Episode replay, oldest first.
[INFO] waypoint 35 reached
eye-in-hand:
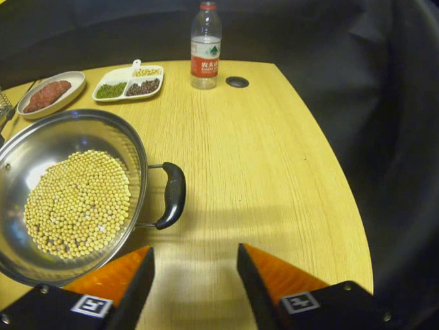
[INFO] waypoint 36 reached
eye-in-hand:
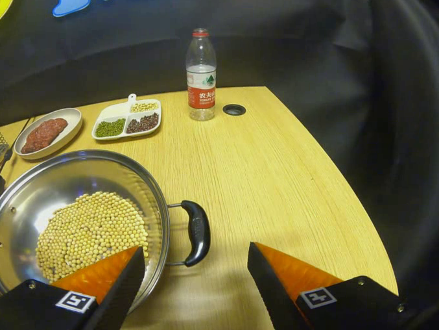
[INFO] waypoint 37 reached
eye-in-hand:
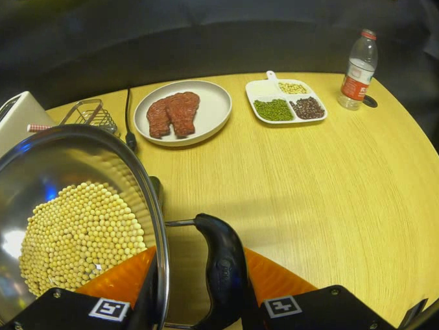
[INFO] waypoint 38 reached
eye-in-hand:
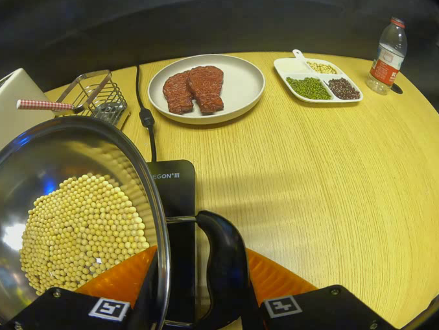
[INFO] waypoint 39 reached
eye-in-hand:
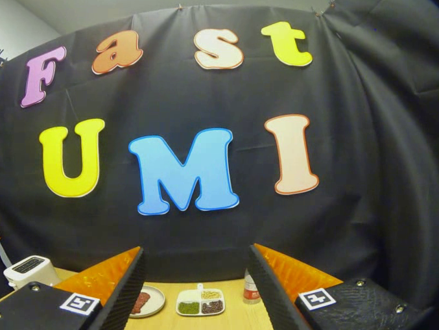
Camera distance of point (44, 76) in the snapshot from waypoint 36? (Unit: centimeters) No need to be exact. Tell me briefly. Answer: 39cm or so.
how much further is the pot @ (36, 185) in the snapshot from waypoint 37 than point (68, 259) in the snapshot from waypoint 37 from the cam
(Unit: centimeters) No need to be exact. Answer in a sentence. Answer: The pot @ (36, 185) in the snapshot from waypoint 37 sits 3cm further back.
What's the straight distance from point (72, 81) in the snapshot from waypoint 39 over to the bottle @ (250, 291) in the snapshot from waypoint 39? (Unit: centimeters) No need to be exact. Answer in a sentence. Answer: That's roughly 111cm.
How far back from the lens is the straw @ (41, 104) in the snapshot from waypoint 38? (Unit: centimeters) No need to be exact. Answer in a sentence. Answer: That's 20cm.
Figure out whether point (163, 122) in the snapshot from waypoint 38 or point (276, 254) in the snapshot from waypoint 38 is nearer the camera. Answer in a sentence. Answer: I'd say point (276, 254) in the snapshot from waypoint 38.
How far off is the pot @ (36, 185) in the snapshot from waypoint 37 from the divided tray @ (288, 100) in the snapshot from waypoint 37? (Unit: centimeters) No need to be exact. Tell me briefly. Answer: 47cm or so.
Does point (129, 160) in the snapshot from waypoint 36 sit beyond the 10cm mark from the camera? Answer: Yep
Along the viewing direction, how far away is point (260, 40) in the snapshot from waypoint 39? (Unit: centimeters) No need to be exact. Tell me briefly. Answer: Roughly 70cm.
